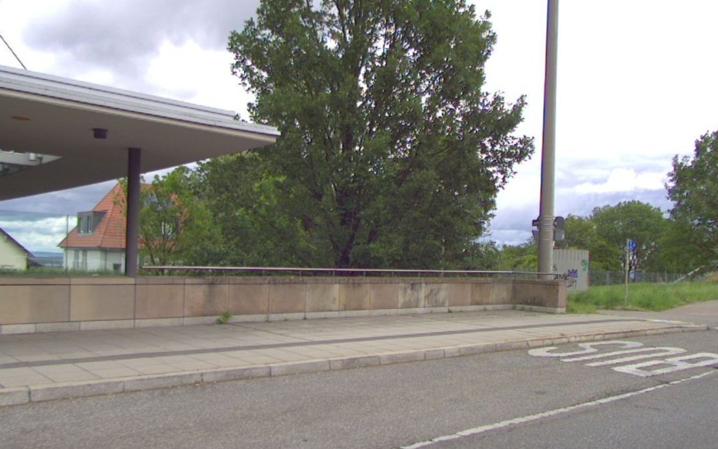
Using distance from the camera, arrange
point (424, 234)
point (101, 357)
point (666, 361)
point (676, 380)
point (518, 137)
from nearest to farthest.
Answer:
point (101, 357)
point (676, 380)
point (666, 361)
point (518, 137)
point (424, 234)

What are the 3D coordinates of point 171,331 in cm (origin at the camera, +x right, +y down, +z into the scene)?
(-318, 174, 1075)

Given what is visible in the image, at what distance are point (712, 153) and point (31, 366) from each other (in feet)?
194

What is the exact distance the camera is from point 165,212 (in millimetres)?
35389

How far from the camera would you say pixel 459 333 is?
40.3 feet

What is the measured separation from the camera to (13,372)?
268 inches

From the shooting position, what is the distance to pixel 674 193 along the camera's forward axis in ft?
188

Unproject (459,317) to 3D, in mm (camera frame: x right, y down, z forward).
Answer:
(2331, 2121, 15535)

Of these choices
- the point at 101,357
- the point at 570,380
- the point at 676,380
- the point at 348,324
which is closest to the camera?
the point at 101,357

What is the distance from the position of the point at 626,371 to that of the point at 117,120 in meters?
8.37

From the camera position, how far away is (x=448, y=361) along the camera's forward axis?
1011 centimetres

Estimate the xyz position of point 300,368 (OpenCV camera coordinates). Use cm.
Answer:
(-79, 184, 856)

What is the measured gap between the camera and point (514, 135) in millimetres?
21573

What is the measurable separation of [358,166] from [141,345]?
997 cm

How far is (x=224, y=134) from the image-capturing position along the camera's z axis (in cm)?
1044

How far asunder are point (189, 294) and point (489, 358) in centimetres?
560

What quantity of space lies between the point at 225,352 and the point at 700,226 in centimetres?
5345

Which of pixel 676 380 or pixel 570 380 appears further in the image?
pixel 676 380

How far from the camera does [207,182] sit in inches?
824

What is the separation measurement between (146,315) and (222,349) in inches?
122

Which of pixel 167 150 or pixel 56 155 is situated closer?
pixel 167 150

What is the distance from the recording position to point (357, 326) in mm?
12845
